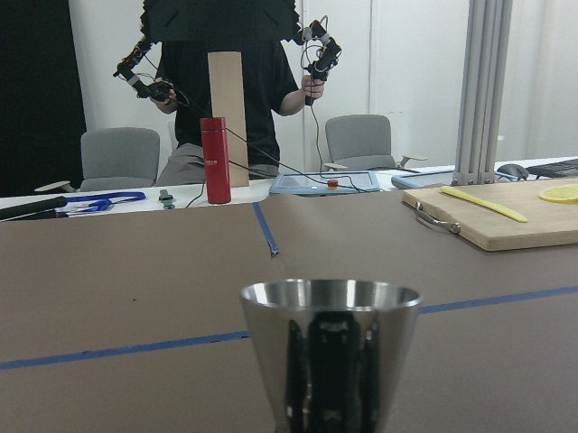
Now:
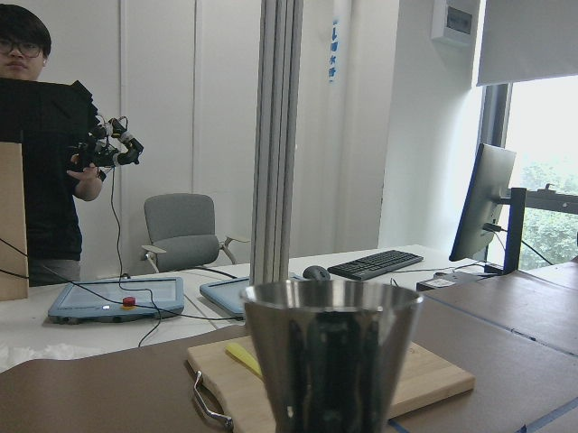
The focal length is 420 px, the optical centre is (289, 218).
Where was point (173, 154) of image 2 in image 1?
[351, 76]
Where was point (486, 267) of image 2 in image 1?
out of view
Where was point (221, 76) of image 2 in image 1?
out of view
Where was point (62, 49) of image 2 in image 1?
out of view
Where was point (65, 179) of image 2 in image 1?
[267, 95]
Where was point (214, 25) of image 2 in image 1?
out of view
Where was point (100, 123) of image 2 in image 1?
[300, 29]
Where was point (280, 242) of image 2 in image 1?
[491, 100]
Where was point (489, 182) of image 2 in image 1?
out of view
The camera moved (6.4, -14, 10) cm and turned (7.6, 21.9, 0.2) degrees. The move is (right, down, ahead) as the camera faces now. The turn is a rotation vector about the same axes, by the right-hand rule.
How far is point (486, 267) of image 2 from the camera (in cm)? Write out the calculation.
Match in image 1: out of view, so can't triangulate
Estimated depth ≈ 154.1 cm
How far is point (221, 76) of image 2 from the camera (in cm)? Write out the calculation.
Match in image 1: out of view, so can't triangulate
Estimated depth ≈ 261.2 cm
